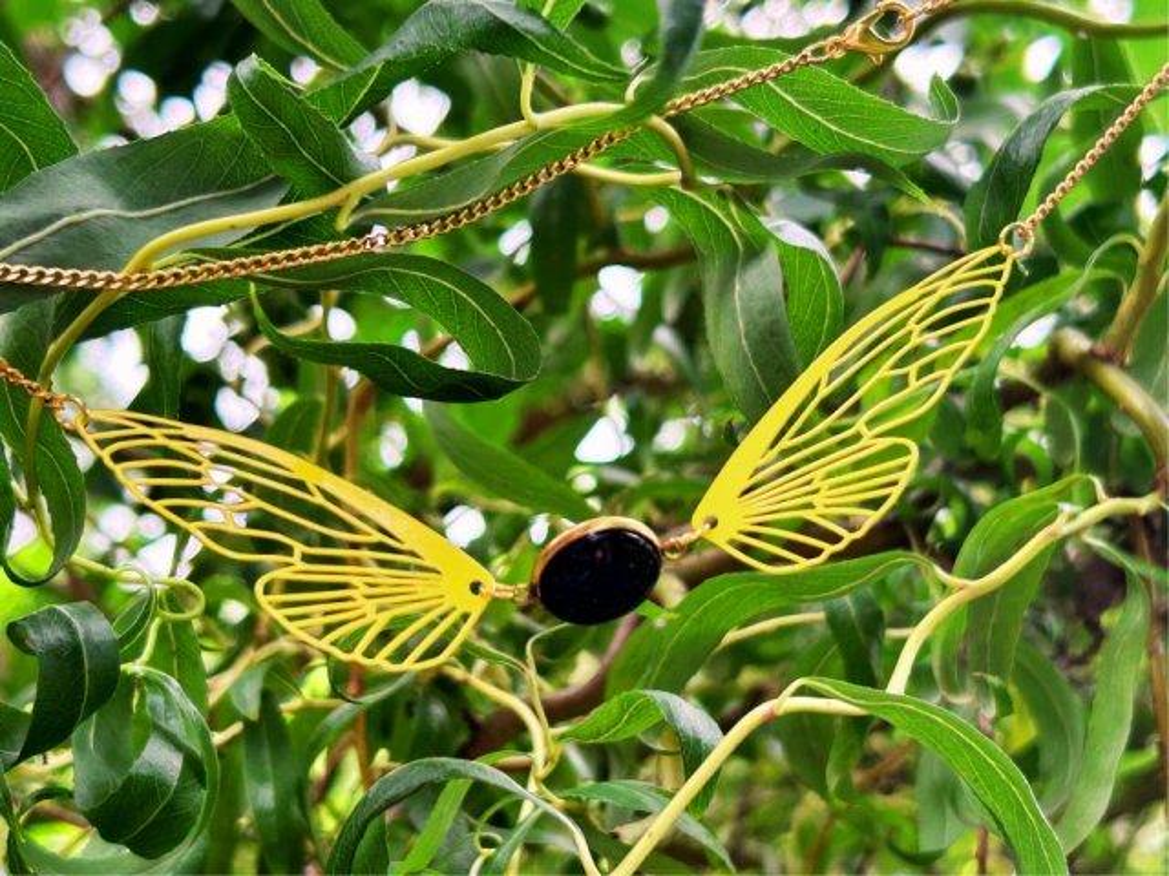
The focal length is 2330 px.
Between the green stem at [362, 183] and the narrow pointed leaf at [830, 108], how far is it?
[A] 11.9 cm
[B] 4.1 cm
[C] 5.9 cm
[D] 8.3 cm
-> C
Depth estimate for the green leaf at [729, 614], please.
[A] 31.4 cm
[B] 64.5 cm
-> A
